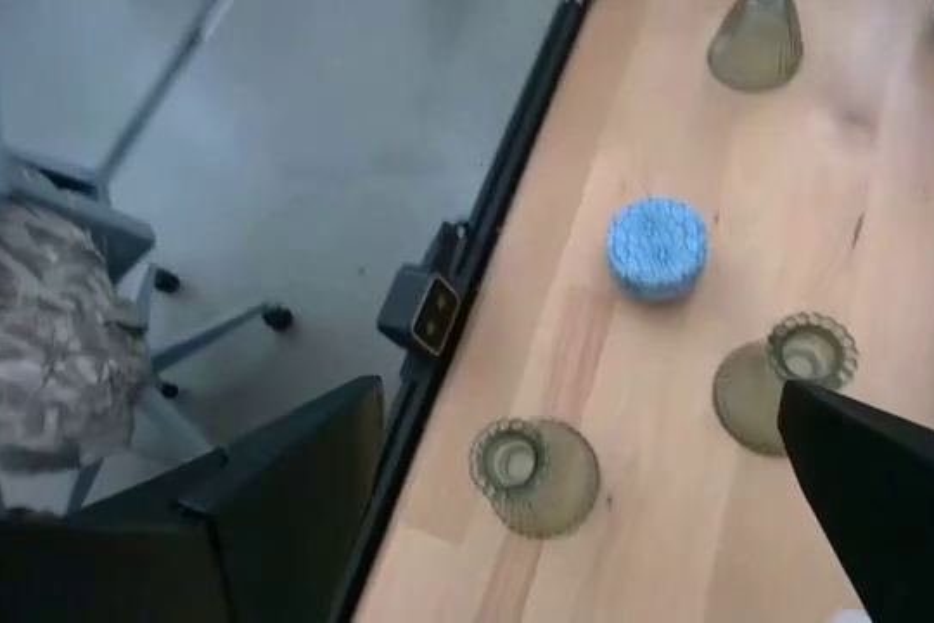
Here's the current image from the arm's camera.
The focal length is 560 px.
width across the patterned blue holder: 0.059 m
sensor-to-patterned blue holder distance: 0.345 m
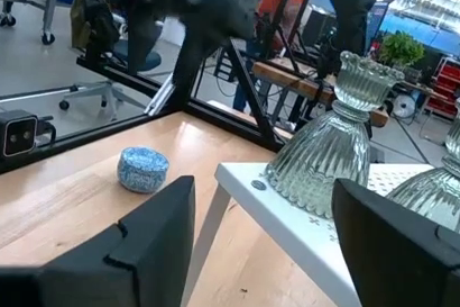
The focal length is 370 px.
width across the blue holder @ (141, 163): 0.060 m
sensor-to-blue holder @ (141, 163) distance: 0.446 m
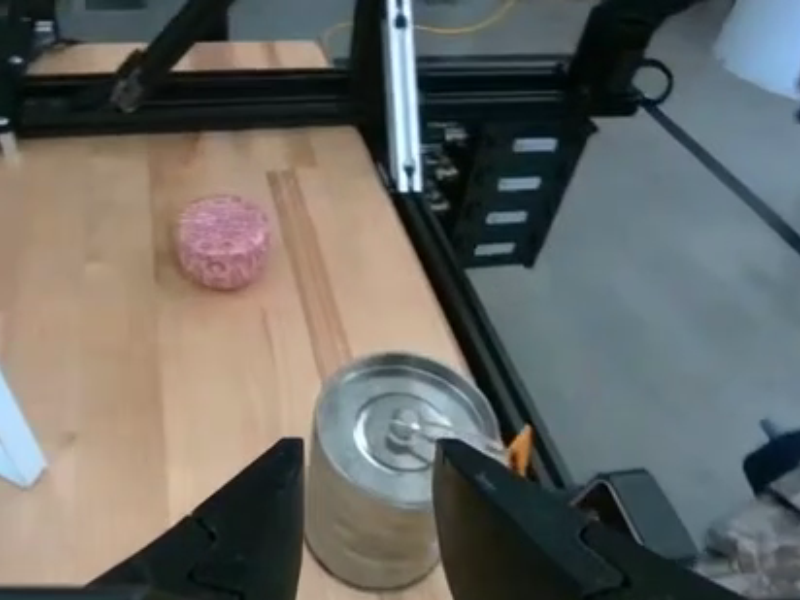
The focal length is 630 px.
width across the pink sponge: 0.057 m
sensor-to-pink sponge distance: 0.414 m
